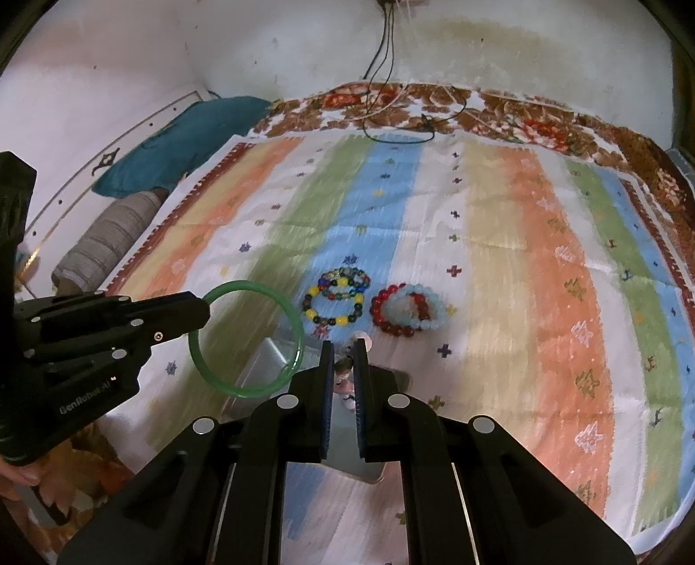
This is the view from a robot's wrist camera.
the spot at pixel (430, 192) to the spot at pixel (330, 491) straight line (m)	0.462
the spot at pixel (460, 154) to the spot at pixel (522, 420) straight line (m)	0.534
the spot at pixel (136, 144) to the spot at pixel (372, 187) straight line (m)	0.962
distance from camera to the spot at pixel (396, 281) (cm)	33.9
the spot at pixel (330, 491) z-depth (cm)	19.1
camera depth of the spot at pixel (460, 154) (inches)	20.5
